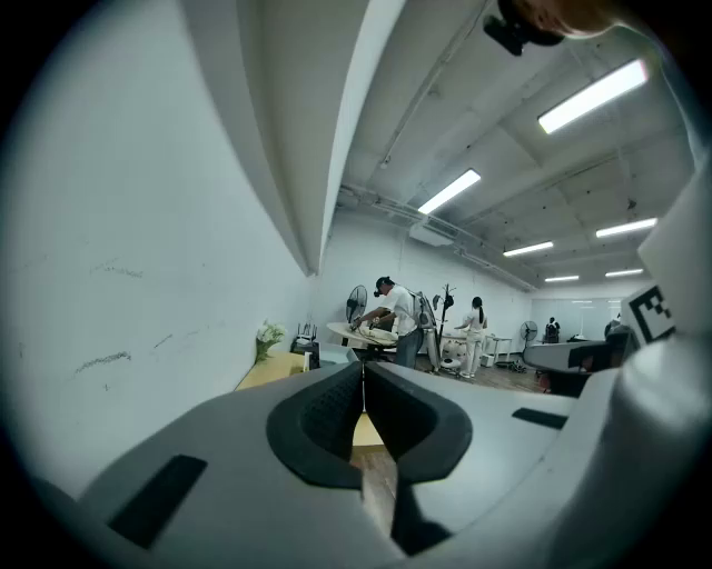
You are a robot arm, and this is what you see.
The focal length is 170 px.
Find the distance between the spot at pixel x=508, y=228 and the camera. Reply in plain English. 3.30 meters.
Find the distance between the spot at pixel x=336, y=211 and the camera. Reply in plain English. 3.64 meters.
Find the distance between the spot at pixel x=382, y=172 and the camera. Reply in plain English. 2.42 meters.
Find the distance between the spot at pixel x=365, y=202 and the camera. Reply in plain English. 3.13 meters.
